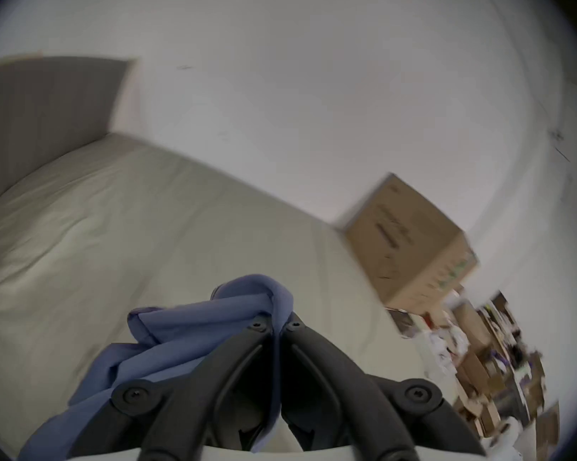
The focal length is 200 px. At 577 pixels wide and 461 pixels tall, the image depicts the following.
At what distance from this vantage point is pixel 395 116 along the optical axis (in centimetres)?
88.5

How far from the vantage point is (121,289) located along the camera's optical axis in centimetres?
28.7

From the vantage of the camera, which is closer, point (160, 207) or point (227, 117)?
point (160, 207)

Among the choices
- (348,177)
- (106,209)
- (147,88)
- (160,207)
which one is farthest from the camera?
(348,177)

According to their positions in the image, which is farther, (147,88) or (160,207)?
(147,88)

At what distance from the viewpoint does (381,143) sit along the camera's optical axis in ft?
3.203

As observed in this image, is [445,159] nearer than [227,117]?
No

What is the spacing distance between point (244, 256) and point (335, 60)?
928 mm

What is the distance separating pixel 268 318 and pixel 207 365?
4.7 cm

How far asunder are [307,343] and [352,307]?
690 millimetres

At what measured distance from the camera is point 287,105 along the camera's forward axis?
80.2 cm

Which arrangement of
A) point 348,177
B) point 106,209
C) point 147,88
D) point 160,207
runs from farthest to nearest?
1. point 348,177
2. point 147,88
3. point 160,207
4. point 106,209

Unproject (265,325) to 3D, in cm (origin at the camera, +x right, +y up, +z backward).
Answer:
(-1.1, -4.7, -9.2)

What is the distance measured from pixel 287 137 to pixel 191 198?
533 mm

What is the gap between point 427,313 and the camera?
1.034 metres

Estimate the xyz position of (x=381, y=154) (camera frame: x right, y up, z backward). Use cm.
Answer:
(52.9, 42.7, -101.7)

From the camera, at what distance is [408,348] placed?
0.672 meters

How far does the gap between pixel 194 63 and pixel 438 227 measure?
4.206 feet

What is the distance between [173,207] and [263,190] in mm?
547

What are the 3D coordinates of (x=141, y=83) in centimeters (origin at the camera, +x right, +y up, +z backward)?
(-65.0, 67.2, -58.1)

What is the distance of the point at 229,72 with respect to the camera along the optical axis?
665 mm

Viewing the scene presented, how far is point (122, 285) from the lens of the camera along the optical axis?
0.293 meters

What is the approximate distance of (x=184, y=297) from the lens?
367mm
